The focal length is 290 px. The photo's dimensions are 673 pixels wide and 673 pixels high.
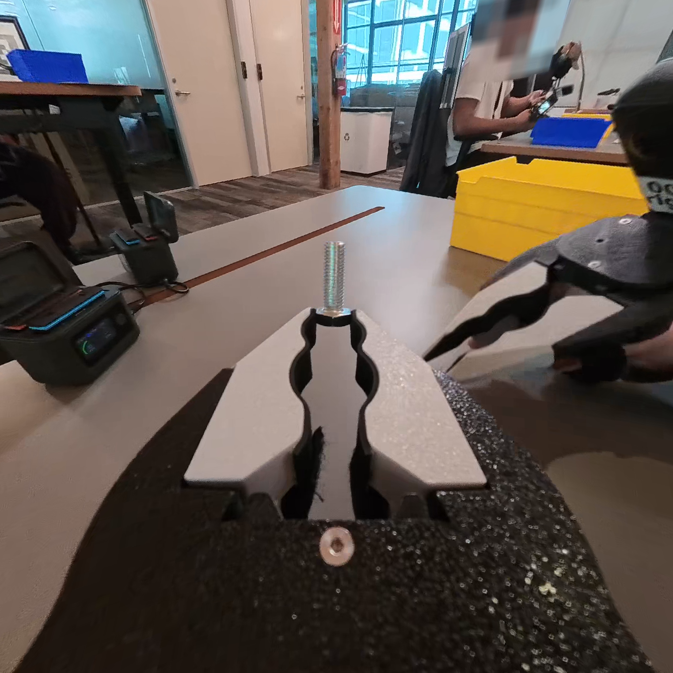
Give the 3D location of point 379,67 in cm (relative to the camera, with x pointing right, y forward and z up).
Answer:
(70.5, 498.1, 445.6)

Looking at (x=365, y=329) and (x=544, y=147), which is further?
(x=544, y=147)

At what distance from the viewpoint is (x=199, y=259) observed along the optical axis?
1.386ft

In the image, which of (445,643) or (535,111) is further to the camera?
(535,111)

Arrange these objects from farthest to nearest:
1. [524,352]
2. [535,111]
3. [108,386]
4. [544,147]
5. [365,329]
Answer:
1. [535,111]
2. [544,147]
3. [108,386]
4. [524,352]
5. [365,329]

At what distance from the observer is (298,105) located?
4.372 metres

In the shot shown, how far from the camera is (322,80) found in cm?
305.7

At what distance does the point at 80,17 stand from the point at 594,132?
3.909 metres

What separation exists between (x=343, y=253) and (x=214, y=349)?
0.609 ft

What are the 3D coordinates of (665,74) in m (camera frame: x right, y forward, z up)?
(0.142, 0.131, 0.113)

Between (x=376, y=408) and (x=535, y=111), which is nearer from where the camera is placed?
(x=376, y=408)

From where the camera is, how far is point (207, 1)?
10.162ft

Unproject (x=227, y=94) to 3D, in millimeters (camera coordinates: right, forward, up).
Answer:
(-1311, 3587, 2915)

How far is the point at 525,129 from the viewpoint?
1693 mm

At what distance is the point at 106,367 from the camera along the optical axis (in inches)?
9.51

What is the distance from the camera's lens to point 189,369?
246 mm

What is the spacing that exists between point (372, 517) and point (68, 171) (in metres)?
4.098

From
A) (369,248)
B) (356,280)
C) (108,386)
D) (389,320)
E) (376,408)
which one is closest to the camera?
(376,408)

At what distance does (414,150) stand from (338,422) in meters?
2.225

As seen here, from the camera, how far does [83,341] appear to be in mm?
221

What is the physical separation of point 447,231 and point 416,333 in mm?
320

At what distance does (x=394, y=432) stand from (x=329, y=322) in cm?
7.1

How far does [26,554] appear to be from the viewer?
142 millimetres
